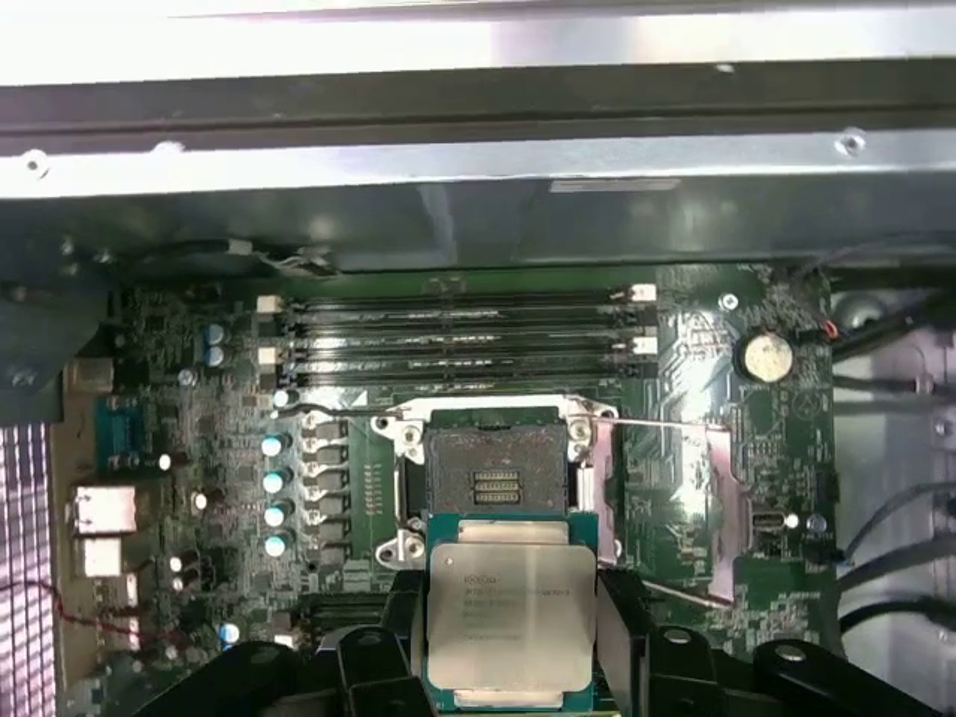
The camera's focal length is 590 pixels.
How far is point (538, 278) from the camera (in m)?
0.250
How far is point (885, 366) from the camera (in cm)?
26.6
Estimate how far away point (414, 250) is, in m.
0.221
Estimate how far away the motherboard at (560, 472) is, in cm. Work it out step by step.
Actual span ≈ 30.8 cm
Edge pixels: (73, 503), (832, 455)
Apparent span = √((832 - 73)² + (503 - 455)²) = 761 px
Distance = focal length · actual span / apparent span = 590 · 30.8 / 761 = 23.9 cm
